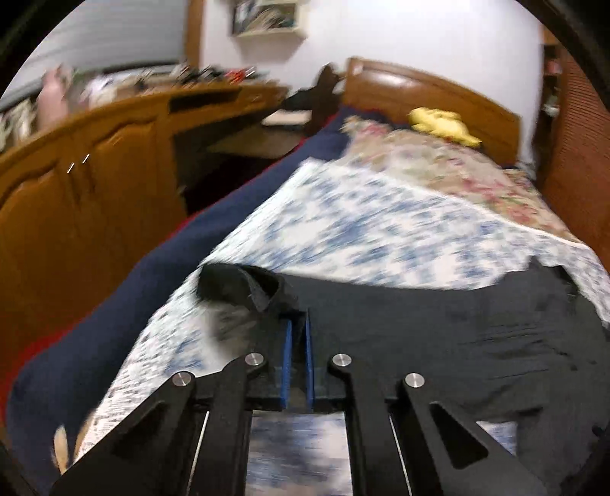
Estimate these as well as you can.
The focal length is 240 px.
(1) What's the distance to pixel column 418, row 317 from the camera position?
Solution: Roughly 21.5 centimetres.
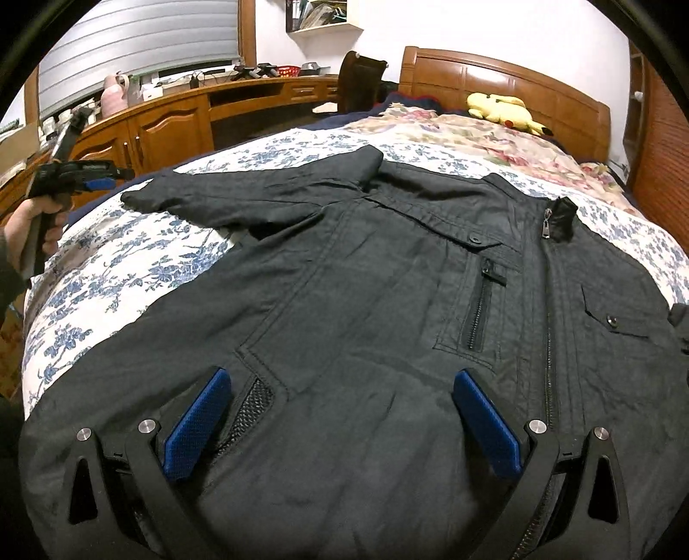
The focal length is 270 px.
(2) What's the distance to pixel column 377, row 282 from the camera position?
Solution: Roughly 18.6 centimetres.
